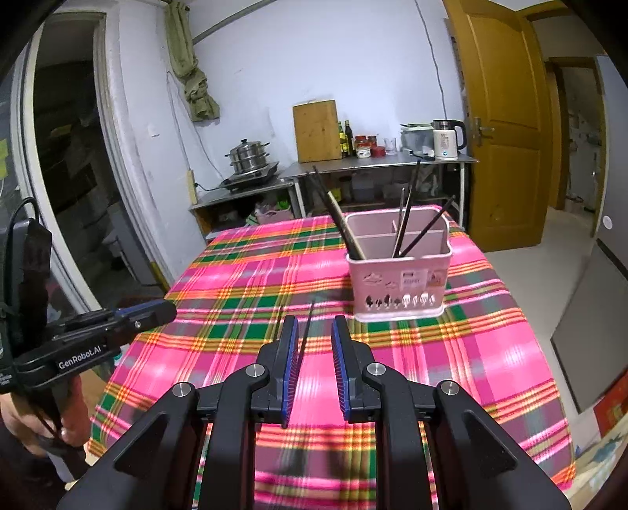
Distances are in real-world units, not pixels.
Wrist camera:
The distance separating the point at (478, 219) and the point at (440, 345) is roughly 59 in.
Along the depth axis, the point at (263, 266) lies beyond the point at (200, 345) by 7 in.
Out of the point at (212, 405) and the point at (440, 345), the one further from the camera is the point at (440, 345).
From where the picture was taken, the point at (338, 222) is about 13 in away.
